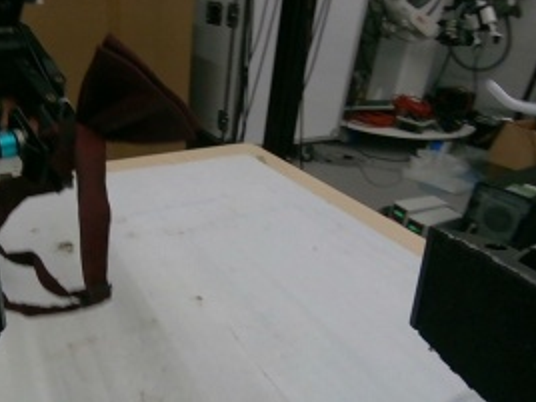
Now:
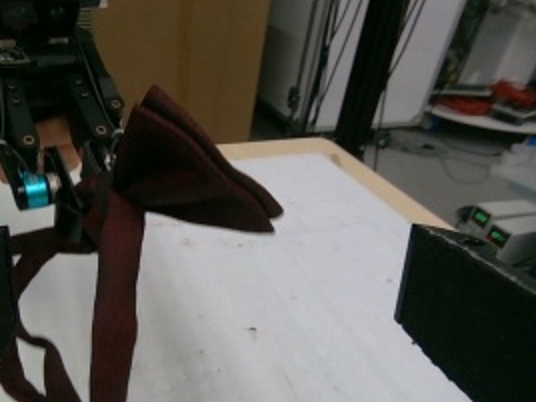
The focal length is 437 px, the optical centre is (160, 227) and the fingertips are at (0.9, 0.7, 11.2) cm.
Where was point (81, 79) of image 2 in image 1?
[27, 61]
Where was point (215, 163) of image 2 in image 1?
[156, 86]
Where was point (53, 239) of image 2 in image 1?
[22, 184]
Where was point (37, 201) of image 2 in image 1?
[8, 150]
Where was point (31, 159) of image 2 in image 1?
out of view
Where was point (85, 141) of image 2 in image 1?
[39, 105]
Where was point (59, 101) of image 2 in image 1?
[8, 80]
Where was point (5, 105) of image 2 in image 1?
out of view
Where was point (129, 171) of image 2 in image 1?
[90, 104]
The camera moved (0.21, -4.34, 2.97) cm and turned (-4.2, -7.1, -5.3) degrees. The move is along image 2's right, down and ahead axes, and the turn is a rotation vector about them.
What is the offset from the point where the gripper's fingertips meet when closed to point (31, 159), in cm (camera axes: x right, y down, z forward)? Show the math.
Same point in image 1: out of view, so can't triangulate
Depth ≈ 19.6 cm
Right of the camera = (x - centre x) · depth / focal length = (31 - 160) · 19.6 / 437 = -5.8 cm
Down from the camera = (y - centre y) · depth / focal length = (159 - 227) · 19.6 / 437 = -3.0 cm
Offset = (right, down, depth) - fingertips = (-5.8, -3.0, 19.6) - (0.9, 0.7, 11.2) = (-6.7, -3.7, 8.4) cm
Between the fingers? no
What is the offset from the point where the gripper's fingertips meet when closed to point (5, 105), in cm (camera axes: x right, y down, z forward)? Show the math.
Same point in image 1: out of view, so can't triangulate
Depth ≈ 20.7 cm
Right of the camera = (x - centre x) · depth / focal length = (5 - 160) · 20.7 / 437 = -7.3 cm
Down from the camera = (y - centre y) · depth / focal length = (105 - 227) · 20.7 / 437 = -5.8 cm
Offset = (right, down, depth) - fingertips = (-7.3, -5.8, 20.7) - (0.9, 0.7, 11.2) = (-8.2, -6.5, 9.5) cm
Between the fingers? no
